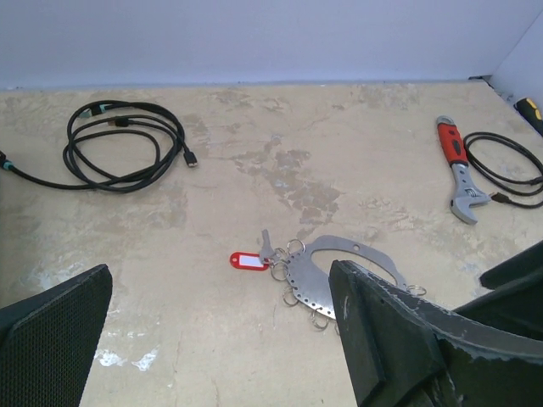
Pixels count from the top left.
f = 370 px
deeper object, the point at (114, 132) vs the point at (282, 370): The point at (114, 132).
